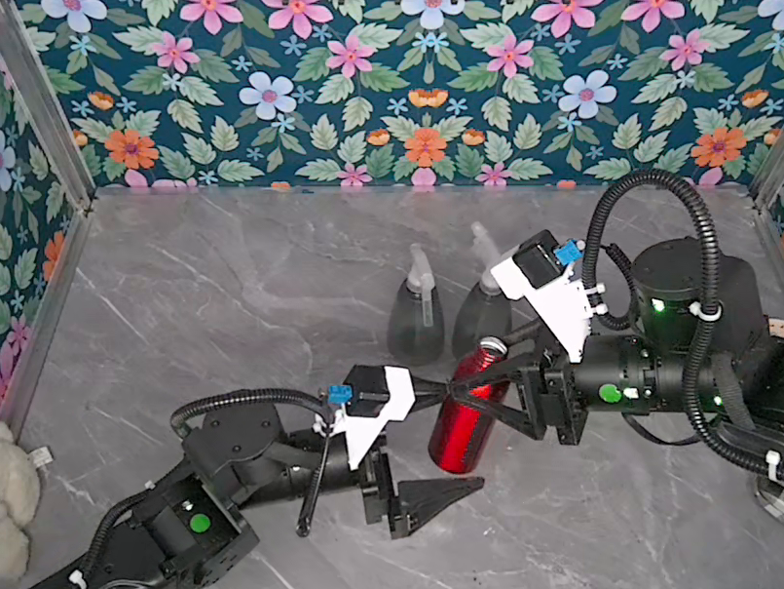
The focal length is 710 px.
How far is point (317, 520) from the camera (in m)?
0.882
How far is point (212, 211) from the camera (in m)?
1.211
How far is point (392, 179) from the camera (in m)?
1.255
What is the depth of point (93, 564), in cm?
51.4
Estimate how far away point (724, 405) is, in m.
0.471
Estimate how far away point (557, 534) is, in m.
0.868
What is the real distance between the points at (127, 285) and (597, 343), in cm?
80.6
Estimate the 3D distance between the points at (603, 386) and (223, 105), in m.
0.818
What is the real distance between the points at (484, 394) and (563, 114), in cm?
70.0
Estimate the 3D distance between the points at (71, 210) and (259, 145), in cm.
36.4
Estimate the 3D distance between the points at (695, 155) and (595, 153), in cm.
17.4
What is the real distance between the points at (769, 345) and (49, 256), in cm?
108.3
